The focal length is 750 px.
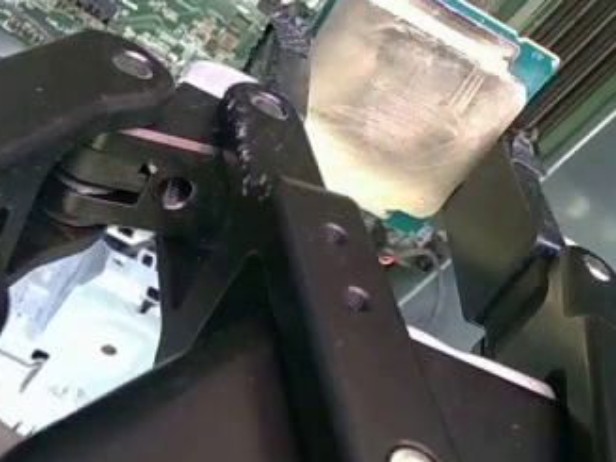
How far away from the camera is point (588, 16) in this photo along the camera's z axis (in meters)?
0.27

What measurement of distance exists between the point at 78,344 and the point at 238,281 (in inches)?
8.45

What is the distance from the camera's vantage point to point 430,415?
70 mm

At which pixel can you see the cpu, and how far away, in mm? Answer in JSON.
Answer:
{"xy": [415, 91], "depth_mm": 140}

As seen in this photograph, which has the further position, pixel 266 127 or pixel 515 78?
pixel 515 78

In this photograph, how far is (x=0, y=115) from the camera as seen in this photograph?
83 millimetres

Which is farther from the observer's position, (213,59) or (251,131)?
(213,59)

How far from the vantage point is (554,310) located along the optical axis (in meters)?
0.11

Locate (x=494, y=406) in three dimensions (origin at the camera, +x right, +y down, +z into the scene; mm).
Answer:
(21, 20, 86)

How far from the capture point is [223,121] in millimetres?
111

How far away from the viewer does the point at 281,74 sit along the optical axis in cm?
12.8

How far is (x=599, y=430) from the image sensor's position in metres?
0.08

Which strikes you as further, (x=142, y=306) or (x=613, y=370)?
(x=142, y=306)

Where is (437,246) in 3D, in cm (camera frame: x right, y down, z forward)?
(6.2, 0.7, 35.3)

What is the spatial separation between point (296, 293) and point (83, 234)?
0.121ft

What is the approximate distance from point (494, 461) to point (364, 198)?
3.31 inches

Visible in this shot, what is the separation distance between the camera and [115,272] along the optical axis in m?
0.27
